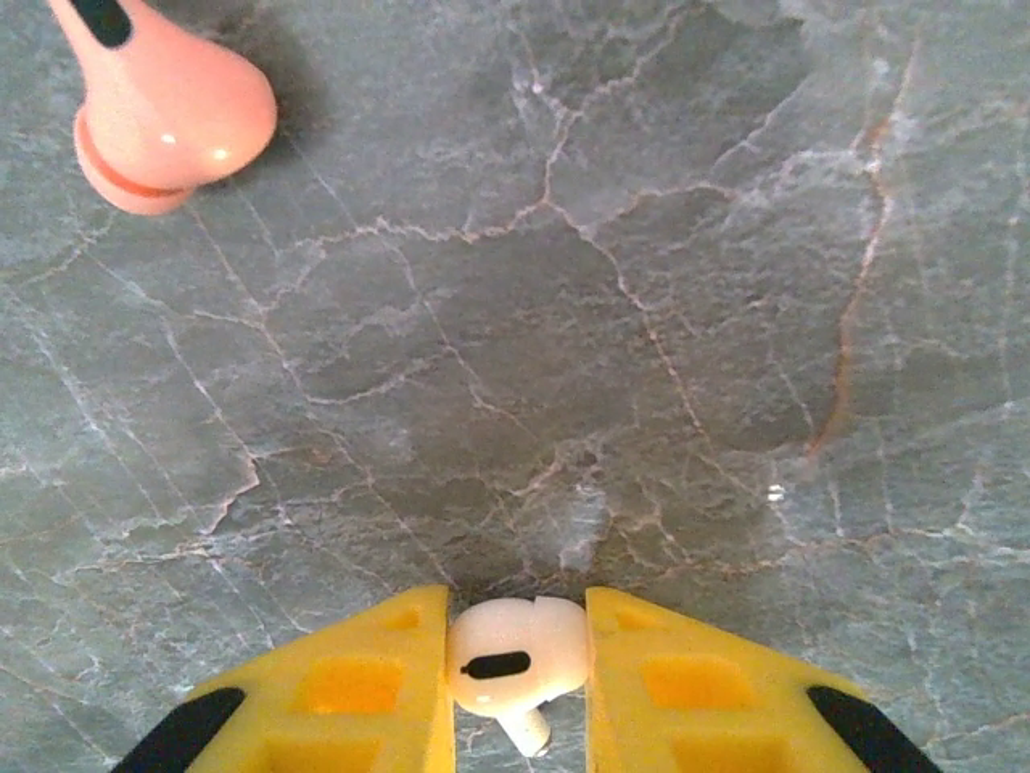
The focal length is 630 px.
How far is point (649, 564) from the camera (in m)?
0.087
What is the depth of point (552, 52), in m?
0.061
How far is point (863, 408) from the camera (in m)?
0.072
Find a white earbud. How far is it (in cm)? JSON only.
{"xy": [512, 653], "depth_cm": 8.2}
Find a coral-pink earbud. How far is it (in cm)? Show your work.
Pixel: (163, 111)
Opposite edges: (76, 112), (264, 77)
Span in the image = √((264 - 76)² + (112 - 77)²) = 191 px
Real span ≈ 1.9 cm
Depth = focal length × real span / span in the image = 630 × 1.9 / 191 = 6.3 cm
